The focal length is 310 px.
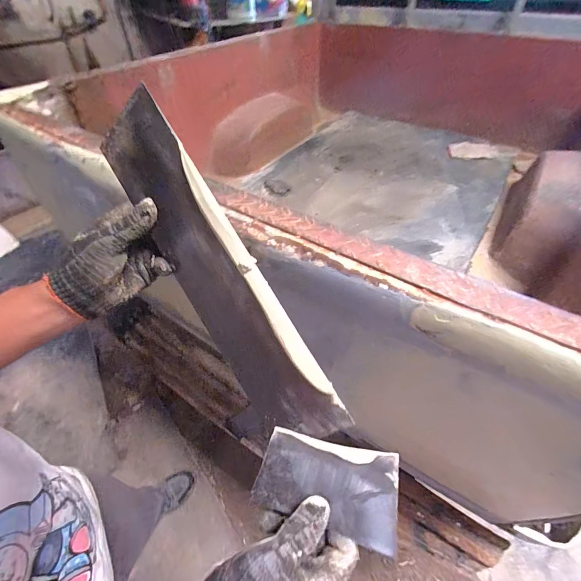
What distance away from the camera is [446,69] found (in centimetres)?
120.6

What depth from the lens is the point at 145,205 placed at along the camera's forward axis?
28.9cm

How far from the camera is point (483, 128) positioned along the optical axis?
1.261 m

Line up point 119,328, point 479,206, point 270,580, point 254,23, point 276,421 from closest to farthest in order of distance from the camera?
1. point 270,580
2. point 276,421
3. point 119,328
4. point 479,206
5. point 254,23

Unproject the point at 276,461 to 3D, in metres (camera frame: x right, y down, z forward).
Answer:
(-0.013, 0.160, 0.290)

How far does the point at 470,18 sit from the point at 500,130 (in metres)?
0.408

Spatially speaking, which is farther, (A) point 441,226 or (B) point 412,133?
(B) point 412,133

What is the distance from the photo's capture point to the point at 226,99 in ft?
3.745

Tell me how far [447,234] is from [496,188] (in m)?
0.279

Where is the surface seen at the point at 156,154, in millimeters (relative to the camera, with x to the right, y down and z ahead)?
(-124, -126, 286)

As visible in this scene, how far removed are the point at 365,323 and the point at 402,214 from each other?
0.872m

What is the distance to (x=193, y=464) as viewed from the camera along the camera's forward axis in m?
1.179

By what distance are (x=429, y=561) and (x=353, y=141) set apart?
65.21 inches

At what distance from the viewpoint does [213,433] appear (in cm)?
125.8

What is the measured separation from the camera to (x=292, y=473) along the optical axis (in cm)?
28.1

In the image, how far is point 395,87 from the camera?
1.340 meters

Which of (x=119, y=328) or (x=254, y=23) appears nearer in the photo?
(x=119, y=328)

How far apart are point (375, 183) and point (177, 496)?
1.354 meters

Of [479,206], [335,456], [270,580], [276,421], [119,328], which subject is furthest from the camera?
[479,206]

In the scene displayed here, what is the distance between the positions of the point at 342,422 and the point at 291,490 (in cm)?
8.0

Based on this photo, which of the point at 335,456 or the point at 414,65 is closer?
the point at 335,456

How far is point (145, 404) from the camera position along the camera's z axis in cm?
127.0

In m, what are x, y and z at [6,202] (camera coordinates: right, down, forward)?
(-1.227, -0.382, 1.338)
